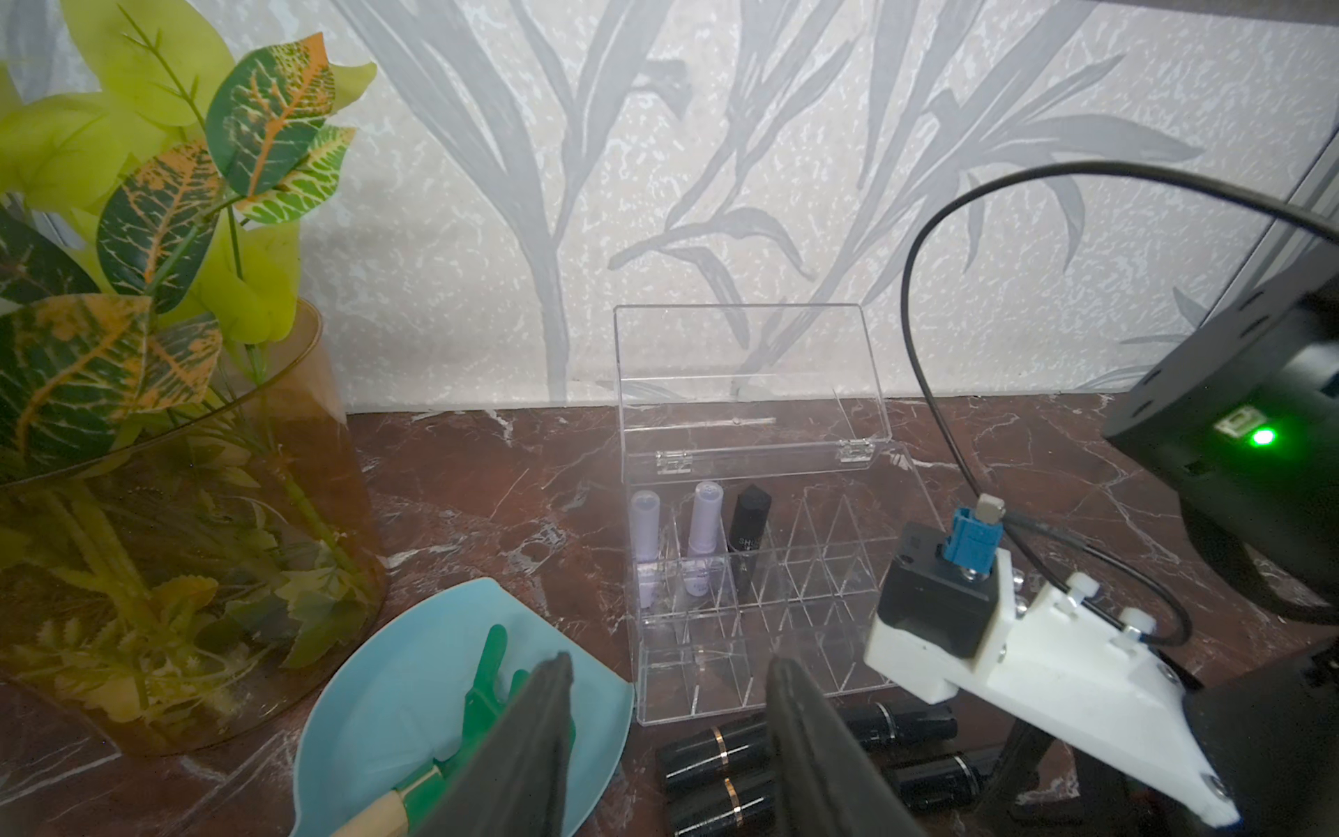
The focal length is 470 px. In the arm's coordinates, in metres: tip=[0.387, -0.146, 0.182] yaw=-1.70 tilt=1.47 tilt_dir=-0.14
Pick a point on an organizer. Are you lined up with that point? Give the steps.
Organizer: at (723, 685)
Spot straight below the gripper: below the image
Gap right in the image ≈ 0.046 m
Gap up in the image ≈ 0.095 m
Image right, in the arm's axes = (cos(yaw), sin(yaw)) = (cos(-1.70), sin(-1.70)) = (-0.129, -0.992)
Image up, in the arm's axes = (-sin(yaw), cos(yaw)) = (0.992, -0.129)
Move = gap right × image right + gap up × image up = 0.046 × (-0.129, -0.992) + 0.095 × (0.992, -0.129) = (0.088, -0.058) m
New position = tip + move = (0.387, -0.146) + (0.088, -0.058) = (0.475, -0.204) m
Distance to move = √(0.088² + (-0.058)²) = 0.105 m
Lined up (within 0.02 m)? 0.105 ≥ 0.02, so no
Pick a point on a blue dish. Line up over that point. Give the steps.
Blue dish: at (378, 695)
Spot straight below the gripper: below the image
Gap right in the image ≈ -0.141 m
Gap up in the image ≈ 0.083 m
Image right, in the arm's axes = (cos(yaw), sin(yaw)) = (cos(-1.70), sin(-1.70)) = (-0.129, -0.992)
Image up, in the arm's axes = (-sin(yaw), cos(yaw)) = (0.992, -0.129)
Move = gap right × image right + gap up × image up = -0.141 × (-0.129, -0.992) + 0.083 × (0.992, -0.129) = (0.101, 0.129) m
New position = tip + move = (0.387, -0.146) + (0.101, 0.129) = (0.488, -0.017) m
Distance to move = √(0.101² + 0.129²) = 0.164 m
Already lined up (within 0.02 m)? 0.164 ≥ 0.02, so no
